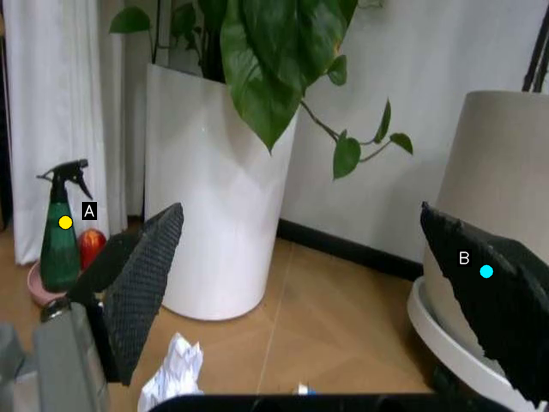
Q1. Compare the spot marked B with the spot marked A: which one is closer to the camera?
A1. The spot marked B

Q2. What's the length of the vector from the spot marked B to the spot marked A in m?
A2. 0.749 m

